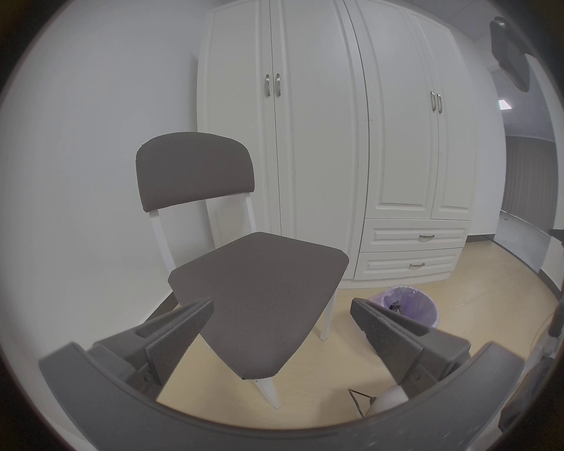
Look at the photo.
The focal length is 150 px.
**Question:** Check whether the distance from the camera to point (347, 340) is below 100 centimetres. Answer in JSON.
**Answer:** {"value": true}

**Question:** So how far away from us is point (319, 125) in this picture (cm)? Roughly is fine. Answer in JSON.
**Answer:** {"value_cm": 55}

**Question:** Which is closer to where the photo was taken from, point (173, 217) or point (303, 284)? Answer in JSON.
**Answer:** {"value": "point (303, 284)"}

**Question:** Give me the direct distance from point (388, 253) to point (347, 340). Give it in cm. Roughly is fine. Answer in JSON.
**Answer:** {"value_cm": 48}

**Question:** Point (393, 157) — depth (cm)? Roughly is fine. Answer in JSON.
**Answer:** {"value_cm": 54}

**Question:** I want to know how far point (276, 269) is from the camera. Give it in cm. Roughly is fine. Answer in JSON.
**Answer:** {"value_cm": 36}

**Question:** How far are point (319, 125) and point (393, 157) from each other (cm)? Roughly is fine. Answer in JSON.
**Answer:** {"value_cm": 36}

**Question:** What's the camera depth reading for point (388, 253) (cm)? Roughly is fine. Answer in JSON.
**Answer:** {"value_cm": 70}

